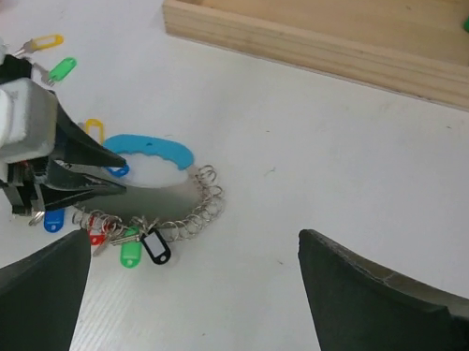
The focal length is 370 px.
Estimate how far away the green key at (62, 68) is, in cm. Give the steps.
Real span ≈ 4.7 cm
Edges: (51, 80), (73, 58)
Span in pixels = √((73 − 51)² + (80 − 58)²) = 31 px
Depth = focal length × real span / span in pixels = 370 × 4.7 / 31 = 56.1 cm
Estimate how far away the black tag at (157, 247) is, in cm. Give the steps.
Real span ≈ 3.8 cm
Edges: (148, 233), (166, 262)
Span in pixels = √((166 − 148)² + (262 − 233)²) = 34 px
Depth = focal length × real span / span in pixels = 370 × 3.8 / 34 = 41.4 cm
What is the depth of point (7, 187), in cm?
28.4
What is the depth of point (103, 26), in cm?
56.1
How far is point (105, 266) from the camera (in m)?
0.395
